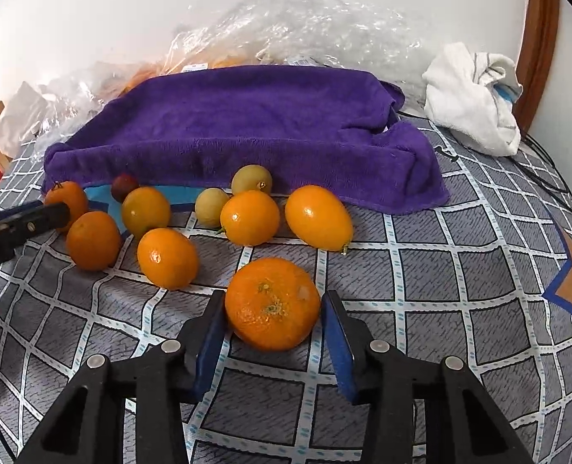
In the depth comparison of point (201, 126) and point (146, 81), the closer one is point (201, 126).
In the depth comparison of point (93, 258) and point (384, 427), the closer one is point (384, 427).
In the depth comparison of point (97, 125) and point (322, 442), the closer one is point (322, 442).
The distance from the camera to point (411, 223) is 16 cm.
